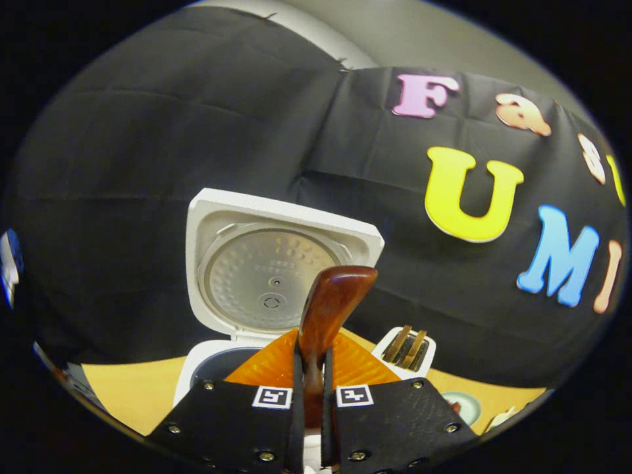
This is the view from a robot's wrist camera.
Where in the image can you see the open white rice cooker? (257, 263)
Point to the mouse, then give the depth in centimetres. This image doesn't seem to have a mouse in it.
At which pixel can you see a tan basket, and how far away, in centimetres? I don't see the tan basket anywhere in the frame.
